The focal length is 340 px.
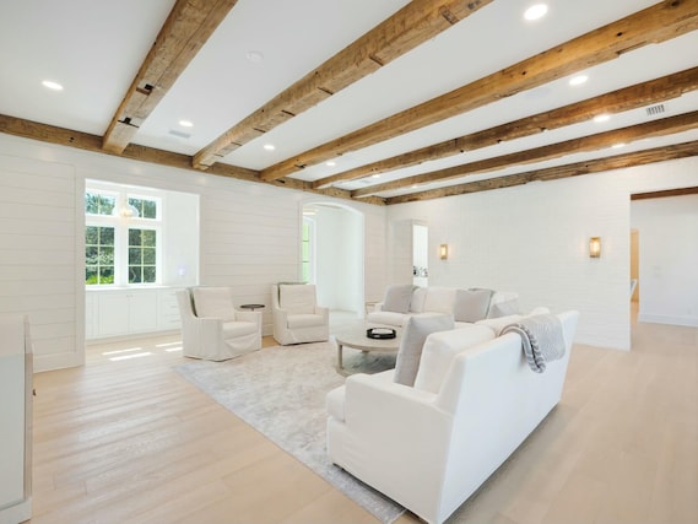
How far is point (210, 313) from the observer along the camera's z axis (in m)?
4.95

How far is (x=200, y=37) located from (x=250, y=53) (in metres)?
0.44

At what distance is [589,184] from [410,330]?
489cm

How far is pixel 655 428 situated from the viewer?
8.43 ft

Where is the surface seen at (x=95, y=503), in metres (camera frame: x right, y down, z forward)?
(-1.35, 1.29, 1.88)

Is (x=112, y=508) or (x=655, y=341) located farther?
(x=655, y=341)

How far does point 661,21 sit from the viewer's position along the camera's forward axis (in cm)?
191

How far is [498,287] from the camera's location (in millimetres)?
6263

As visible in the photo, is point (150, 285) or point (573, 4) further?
point (150, 285)

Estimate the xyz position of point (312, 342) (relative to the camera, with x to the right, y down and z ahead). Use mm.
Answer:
(-559, 1252, 5338)

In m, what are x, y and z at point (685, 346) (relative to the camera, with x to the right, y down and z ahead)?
(5.07, 1.28, 4.99)

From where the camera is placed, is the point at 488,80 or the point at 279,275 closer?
the point at 488,80

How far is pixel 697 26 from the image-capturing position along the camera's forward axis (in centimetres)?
190

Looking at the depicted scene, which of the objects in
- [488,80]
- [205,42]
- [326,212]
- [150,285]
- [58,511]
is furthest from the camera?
[326,212]

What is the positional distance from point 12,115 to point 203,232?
7.77 ft

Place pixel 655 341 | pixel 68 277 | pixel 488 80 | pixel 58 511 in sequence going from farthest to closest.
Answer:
pixel 655 341 > pixel 68 277 > pixel 488 80 > pixel 58 511

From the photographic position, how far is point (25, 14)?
2.24m

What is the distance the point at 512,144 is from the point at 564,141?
0.67 metres

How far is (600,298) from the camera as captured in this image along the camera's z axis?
202 inches

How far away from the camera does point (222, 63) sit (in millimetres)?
2701

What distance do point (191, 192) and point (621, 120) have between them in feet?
18.6

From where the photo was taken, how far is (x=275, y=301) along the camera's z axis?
5.66 m

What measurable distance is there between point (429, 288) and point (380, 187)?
2370 millimetres
